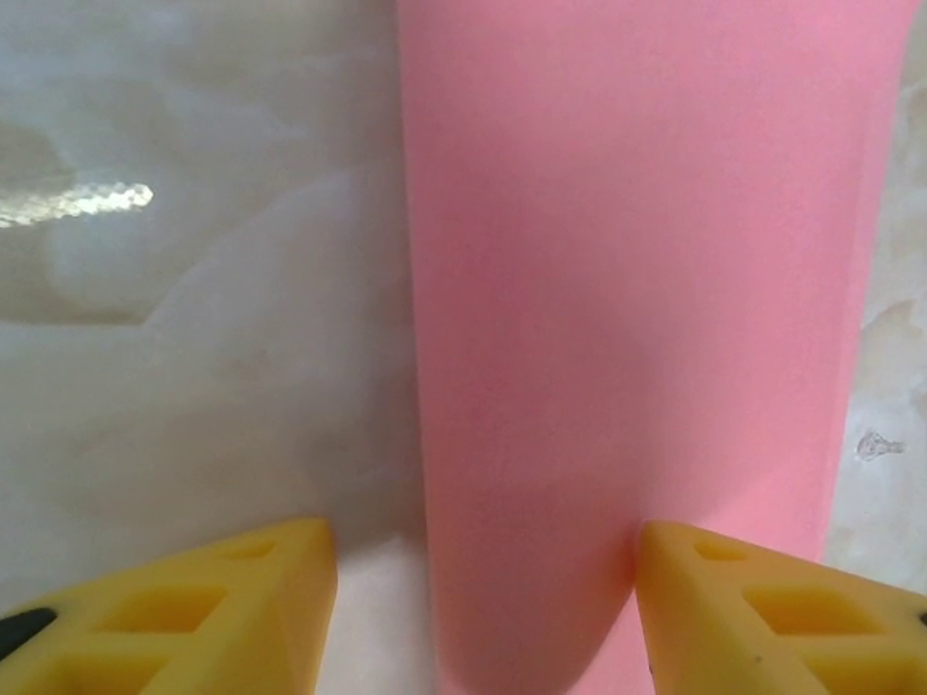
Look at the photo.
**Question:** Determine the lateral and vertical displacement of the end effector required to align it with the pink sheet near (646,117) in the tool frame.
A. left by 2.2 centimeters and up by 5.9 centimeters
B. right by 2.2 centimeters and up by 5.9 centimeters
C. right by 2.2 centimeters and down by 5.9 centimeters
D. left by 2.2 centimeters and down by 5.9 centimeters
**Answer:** B

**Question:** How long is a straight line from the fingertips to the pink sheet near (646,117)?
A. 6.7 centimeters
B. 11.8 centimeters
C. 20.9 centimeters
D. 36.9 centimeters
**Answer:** A

